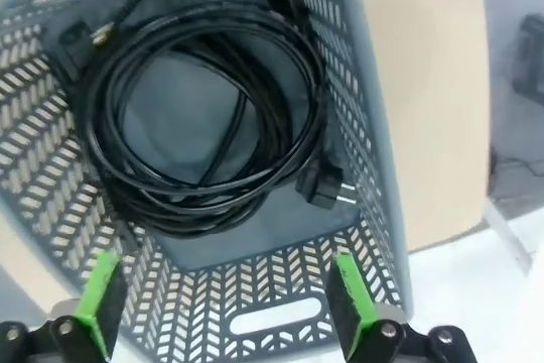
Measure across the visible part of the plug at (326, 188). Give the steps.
Physical span ≈ 3.6 cm
Edge pixels: (312, 203), (343, 172)
Apparent span = √((343 − 312)² + (203 − 172)²) = 44 px
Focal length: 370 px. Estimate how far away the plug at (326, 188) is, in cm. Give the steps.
Depth = focal length × physical span / apparent span = 370 × 3.6 / 44 = 30.3 cm
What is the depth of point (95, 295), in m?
0.10
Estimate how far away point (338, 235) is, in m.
0.35
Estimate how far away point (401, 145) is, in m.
0.32
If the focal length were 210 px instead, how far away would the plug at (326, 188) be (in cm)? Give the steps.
Depth = focal length × physical span / apparent span = 210 × 3.6 / 44 = 17.2 cm
